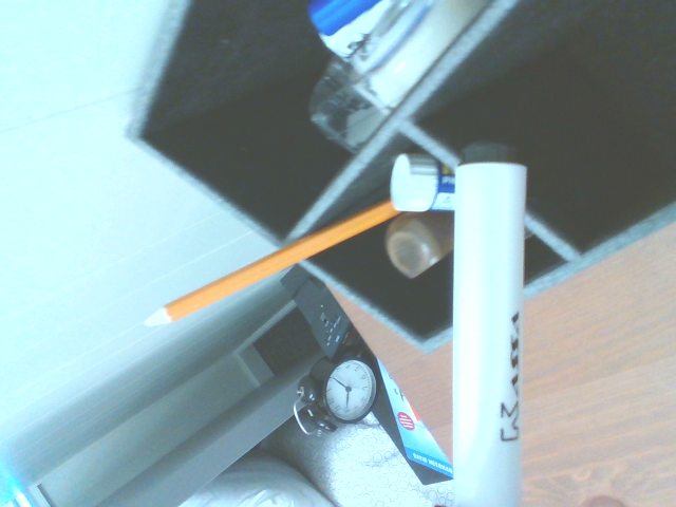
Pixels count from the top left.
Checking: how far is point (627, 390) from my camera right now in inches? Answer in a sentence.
It's roughly 11.4 in from the lens.

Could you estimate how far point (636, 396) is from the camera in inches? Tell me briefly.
Somewhere near 11.4 in.

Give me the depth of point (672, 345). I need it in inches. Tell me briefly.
Maybe 10.4 in.

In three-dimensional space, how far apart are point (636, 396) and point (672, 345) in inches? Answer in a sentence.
I get 1.4 in.

